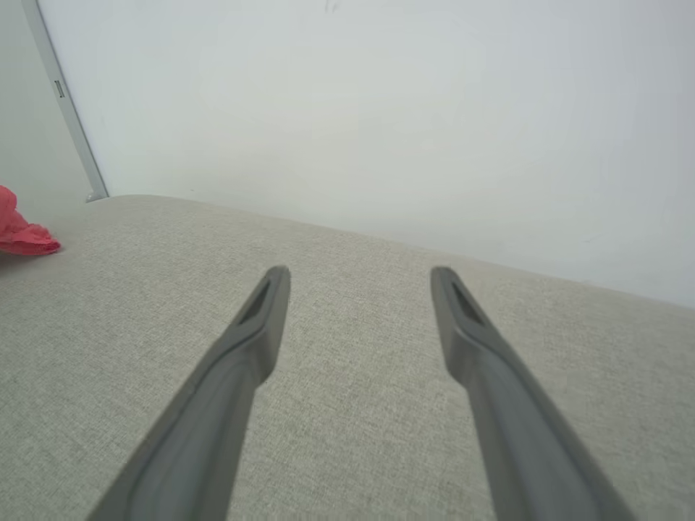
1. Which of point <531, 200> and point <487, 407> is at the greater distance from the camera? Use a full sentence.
In terms of distance to the camera, between point <531, 200> and point <487, 407> the larger belongs to point <531, 200>.
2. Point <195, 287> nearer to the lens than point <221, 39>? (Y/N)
Y
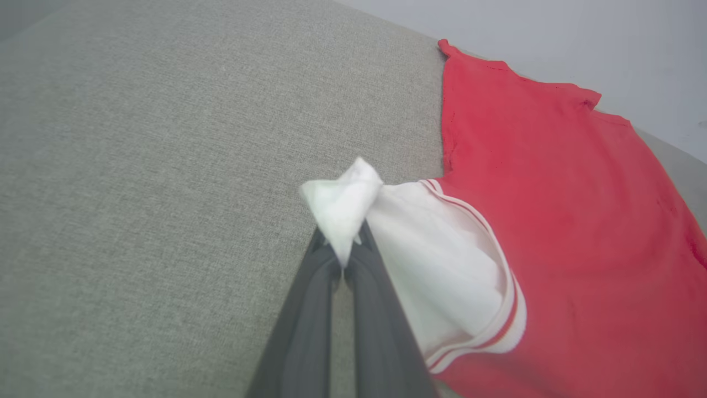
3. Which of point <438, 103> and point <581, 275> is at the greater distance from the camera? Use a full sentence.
In terms of distance to the camera, between point <438, 103> and point <581, 275> the larger belongs to point <438, 103>.
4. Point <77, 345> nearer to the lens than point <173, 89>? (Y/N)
Y
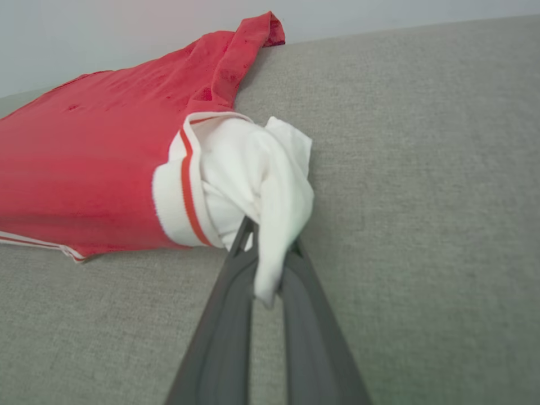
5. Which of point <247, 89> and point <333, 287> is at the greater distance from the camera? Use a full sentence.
In terms of distance to the camera, between point <247, 89> and point <333, 287> the larger belongs to point <247, 89>.
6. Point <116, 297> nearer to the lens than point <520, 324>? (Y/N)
N
